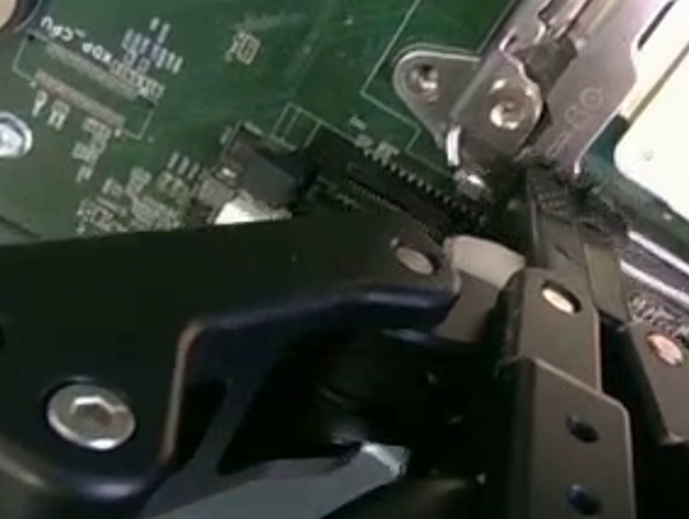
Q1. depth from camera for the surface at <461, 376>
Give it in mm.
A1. 111 millimeters.

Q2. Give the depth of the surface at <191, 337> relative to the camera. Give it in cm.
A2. 8.6 centimeters.

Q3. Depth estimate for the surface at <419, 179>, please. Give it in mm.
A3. 157 millimeters.

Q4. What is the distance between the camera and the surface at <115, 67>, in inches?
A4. 6.2 inches.

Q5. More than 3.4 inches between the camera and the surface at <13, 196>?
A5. Yes.

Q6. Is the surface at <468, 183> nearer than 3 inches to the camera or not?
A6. No.

